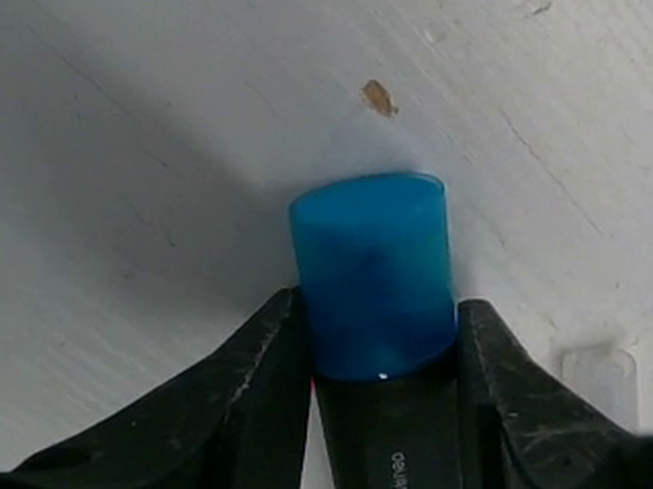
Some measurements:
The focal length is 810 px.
How far is it from the surface at (543, 234) over to the surface at (107, 267)?
[a] 16.8 cm [b] 7.9 cm

[b] 7.9 cm

closer to camera: the surface at (490, 371) or the surface at (117, 246)?
[a] the surface at (117, 246) [b] the surface at (490, 371)

[b] the surface at (490, 371)

How far is the surface at (539, 316) from where the picture was taken?
[a] 28.6 cm [b] 15.6 cm

[b] 15.6 cm

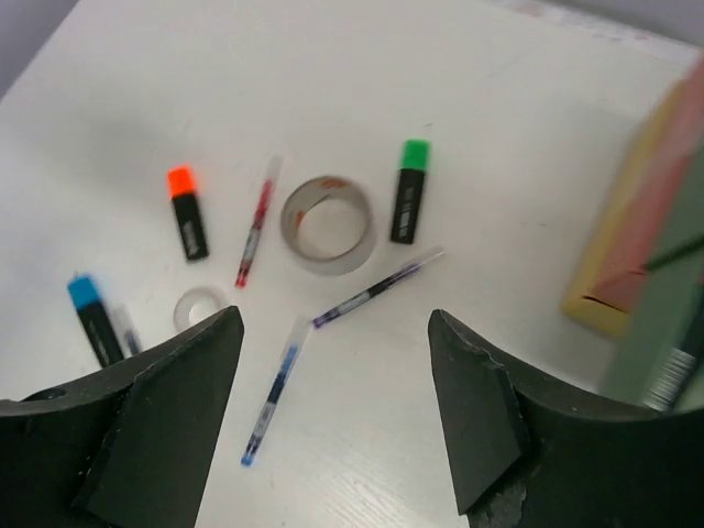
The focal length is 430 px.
How far is it from the surface at (400, 212) over to the surface at (620, 360)?
[a] 24.3 cm [b] 56.4 cm [c] 37.0 cm

[a] 24.3 cm

closer to camera: the surface at (392, 386) or the surface at (402, 37)?
[a] the surface at (392, 386) [b] the surface at (402, 37)

[a] the surface at (392, 386)

How far is the surface at (620, 360) from where the picture was taken?
[a] 30.8 cm [b] 45.5 cm [c] 20.8 cm

[c] 20.8 cm

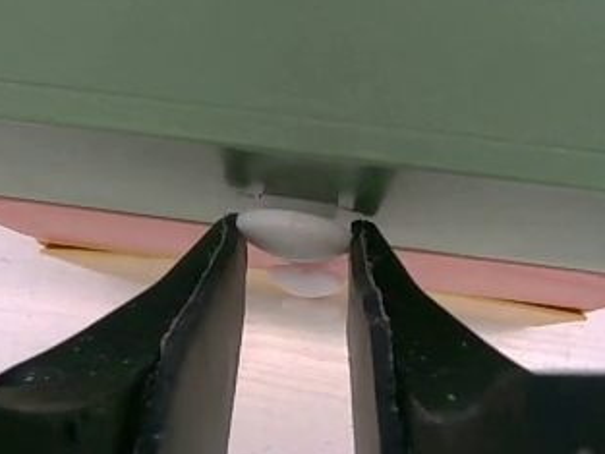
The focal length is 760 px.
How far is it from the surface at (113, 124) over to the surface at (484, 72)?
[a] 2.8 cm [b] 5.4 cm [c] 10.2 cm

[b] 5.4 cm

closer to camera: the surface at (29, 182) or the surface at (113, 124)?
[a] the surface at (29, 182) [b] the surface at (113, 124)

[b] the surface at (113, 124)

How far is the surface at (495, 29) from where the picture was taken?
[a] 16.4 cm [b] 10.9 cm

[b] 10.9 cm

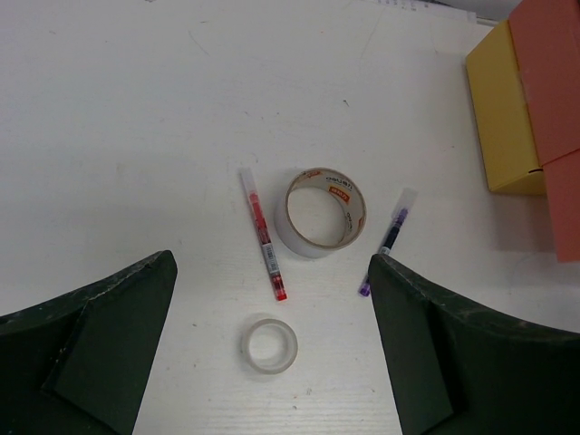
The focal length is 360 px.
How far is it from the surface at (188, 125) over to the surface at (166, 302)?
[a] 28.6 cm [b] 19.8 cm

[a] 28.6 cm

How far is the surface at (166, 302) from where the picture was taken?
[a] 6.5 cm [b] 14.1 cm

[b] 14.1 cm

